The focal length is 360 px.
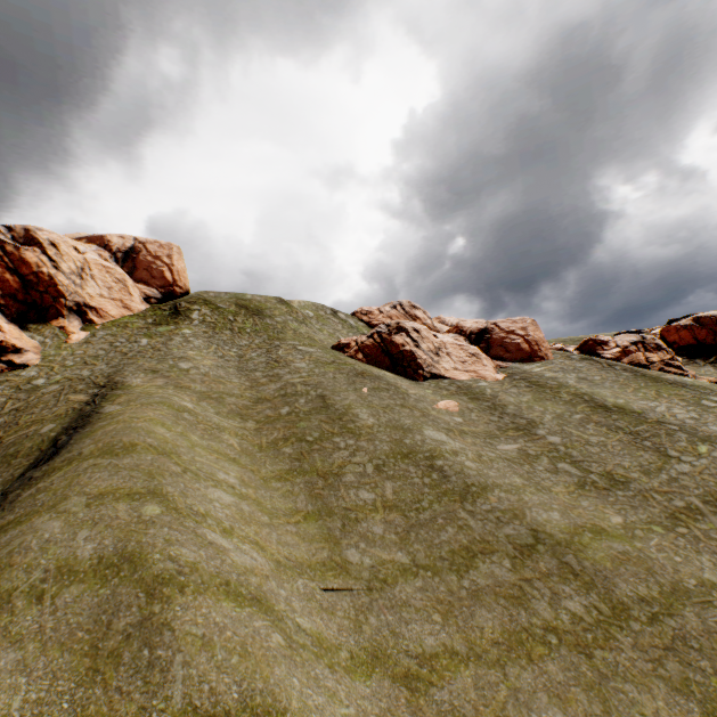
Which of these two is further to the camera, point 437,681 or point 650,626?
point 650,626

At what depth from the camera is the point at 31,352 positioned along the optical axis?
30.7 m

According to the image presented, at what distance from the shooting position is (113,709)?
7170mm

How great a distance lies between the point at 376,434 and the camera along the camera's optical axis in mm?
23409

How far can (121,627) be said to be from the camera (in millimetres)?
8421

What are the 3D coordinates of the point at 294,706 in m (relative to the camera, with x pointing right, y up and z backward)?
(-1.39, -7.59, -7.93)

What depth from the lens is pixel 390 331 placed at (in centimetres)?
4195

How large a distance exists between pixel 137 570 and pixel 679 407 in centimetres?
3626

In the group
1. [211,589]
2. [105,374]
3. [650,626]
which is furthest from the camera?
[105,374]

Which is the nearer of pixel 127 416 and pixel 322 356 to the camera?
pixel 127 416

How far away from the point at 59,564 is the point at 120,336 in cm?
3264

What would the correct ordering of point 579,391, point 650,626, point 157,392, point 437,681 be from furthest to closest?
point 579,391
point 157,392
point 650,626
point 437,681

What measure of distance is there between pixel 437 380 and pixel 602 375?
51.6 feet

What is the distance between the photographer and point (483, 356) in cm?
4014

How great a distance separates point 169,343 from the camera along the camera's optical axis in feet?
120

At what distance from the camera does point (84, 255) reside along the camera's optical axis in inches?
1657

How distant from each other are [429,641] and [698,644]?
9.13 metres

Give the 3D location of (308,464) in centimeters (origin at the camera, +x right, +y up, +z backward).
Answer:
(-281, -599, -2049)

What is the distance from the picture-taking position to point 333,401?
90.3 ft

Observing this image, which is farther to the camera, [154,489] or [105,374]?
[105,374]

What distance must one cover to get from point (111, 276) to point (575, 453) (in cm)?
5002

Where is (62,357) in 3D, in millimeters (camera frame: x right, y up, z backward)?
(-25985, 55, -31972)

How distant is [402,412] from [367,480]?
846 centimetres
